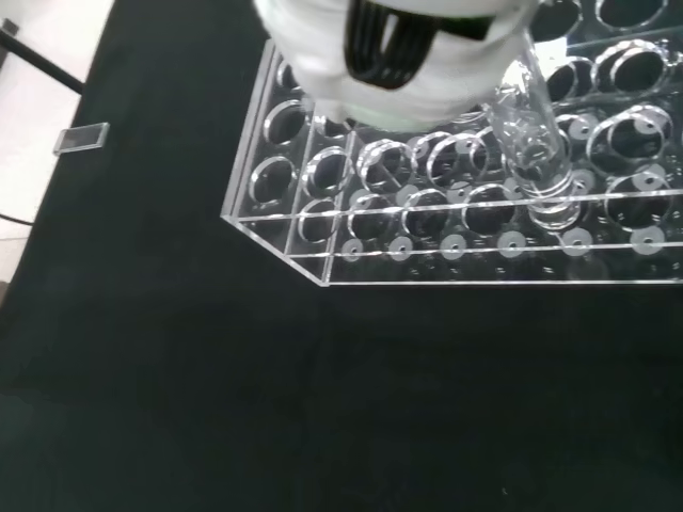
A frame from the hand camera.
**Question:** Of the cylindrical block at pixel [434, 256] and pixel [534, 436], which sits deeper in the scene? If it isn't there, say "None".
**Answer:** None

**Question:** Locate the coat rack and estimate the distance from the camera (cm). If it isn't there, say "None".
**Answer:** None

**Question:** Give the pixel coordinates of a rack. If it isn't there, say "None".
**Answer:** [427, 219]

